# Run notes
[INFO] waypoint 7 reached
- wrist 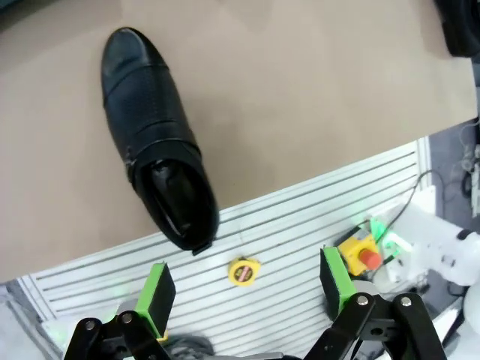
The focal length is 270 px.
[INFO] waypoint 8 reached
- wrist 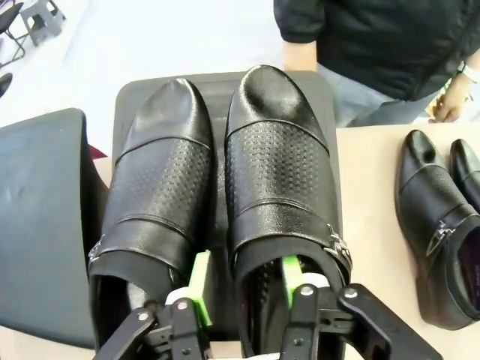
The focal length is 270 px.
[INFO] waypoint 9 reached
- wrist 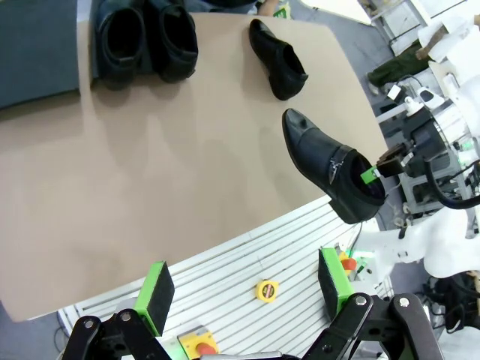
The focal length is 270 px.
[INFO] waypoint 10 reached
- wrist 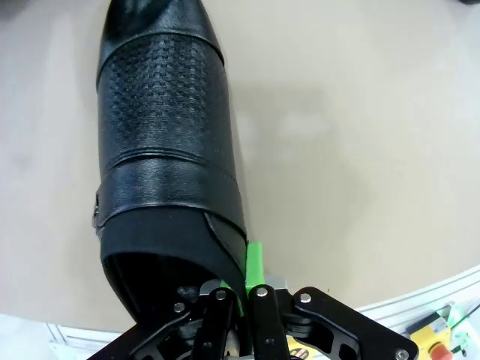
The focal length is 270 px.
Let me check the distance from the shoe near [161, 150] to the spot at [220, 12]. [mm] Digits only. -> 119
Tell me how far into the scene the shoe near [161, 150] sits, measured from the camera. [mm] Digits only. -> 113
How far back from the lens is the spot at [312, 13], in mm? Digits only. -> 163
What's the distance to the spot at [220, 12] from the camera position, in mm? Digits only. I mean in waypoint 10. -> 164
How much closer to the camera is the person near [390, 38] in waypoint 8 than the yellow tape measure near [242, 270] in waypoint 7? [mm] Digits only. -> 210
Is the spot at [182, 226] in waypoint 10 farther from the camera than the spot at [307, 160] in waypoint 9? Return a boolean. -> False
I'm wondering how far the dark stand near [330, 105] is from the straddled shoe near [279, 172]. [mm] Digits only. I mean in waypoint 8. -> 128
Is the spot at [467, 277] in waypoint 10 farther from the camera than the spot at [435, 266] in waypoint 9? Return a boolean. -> False
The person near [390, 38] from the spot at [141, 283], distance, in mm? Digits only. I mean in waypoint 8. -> 428
